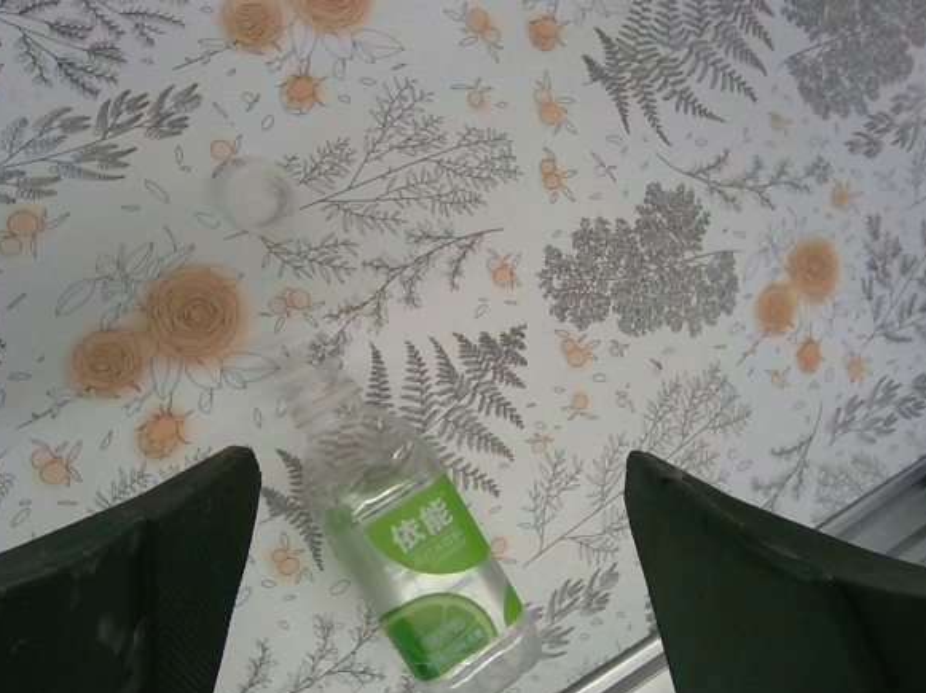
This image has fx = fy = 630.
Would pushing the loose cap at 254,193 toward the green bottle at 424,583 send it rightward in this image? Return JSON.
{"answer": "yes"}
Suppose the loose cap at 254,193 stays put and the green bottle at 424,583 gets nudged away from it. Seen from the camera, does the green bottle at 424,583 slide right or left? Return JSON.
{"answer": "right"}
